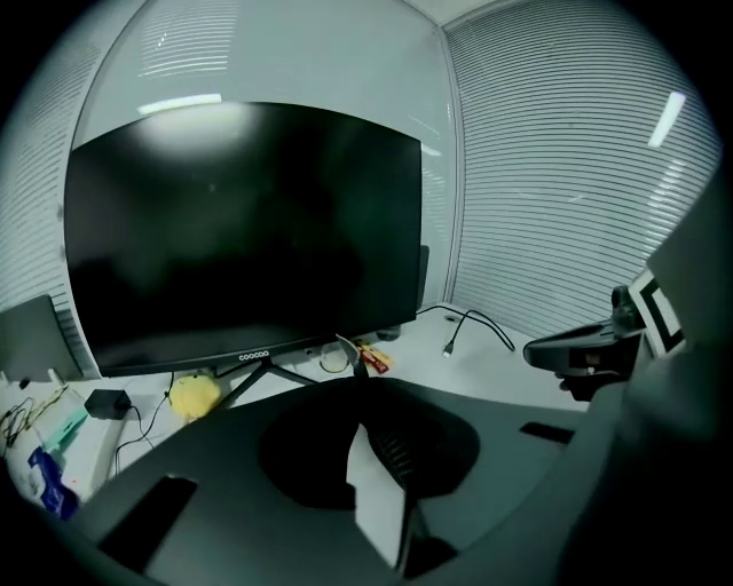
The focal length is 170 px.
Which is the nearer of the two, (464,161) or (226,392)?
(226,392)

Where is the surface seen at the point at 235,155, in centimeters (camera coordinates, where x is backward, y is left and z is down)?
(-14.1, 15.4, -16.4)

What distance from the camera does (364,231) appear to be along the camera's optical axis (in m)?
0.250

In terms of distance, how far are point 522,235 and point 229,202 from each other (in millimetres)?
815

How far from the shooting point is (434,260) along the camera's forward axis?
686 mm

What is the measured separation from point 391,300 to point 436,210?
0.511m

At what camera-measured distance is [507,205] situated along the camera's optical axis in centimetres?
51.1

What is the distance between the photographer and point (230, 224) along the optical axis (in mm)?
164

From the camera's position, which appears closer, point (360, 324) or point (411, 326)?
point (360, 324)

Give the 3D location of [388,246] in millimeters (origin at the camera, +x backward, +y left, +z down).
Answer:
(-277, -38, -77)

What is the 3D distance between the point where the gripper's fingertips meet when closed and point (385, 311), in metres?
0.202

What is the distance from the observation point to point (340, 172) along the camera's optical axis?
0.208 metres

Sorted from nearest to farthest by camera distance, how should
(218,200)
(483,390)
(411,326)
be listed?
(218,200), (483,390), (411,326)

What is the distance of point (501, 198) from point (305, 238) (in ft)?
2.442

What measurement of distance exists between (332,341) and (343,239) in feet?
0.525

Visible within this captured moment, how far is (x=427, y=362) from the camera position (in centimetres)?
37.8

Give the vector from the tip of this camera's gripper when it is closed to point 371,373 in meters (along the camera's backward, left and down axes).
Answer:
(-0.225, -0.004, 0.111)

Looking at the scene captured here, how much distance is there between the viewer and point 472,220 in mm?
644

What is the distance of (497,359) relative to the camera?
37.4 centimetres

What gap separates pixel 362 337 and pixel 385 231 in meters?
0.293

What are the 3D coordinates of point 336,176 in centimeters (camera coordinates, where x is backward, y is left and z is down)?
(-20.7, 4.1, -15.9)

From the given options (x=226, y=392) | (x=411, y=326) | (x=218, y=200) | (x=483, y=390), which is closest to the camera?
(x=218, y=200)

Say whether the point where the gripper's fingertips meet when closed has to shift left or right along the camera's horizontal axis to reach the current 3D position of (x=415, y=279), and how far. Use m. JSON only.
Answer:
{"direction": "right", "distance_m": 0.087}

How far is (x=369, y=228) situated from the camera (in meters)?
0.252

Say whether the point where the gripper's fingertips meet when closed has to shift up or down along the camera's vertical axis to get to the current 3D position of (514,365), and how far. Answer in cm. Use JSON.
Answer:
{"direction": "down", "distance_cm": 13.4}

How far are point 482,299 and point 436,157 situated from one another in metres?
0.613

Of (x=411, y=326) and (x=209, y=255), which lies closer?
(x=209, y=255)
